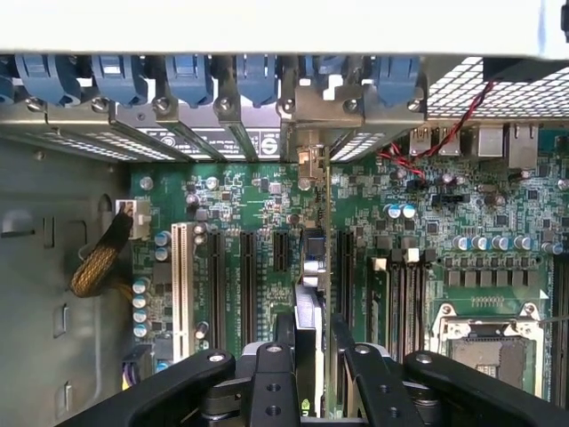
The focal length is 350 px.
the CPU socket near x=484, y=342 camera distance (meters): 0.227
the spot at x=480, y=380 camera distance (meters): 0.087
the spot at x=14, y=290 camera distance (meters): 0.135
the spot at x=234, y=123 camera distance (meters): 0.118
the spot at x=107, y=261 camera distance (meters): 0.157
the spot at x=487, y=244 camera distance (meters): 0.225
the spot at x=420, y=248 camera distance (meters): 0.225
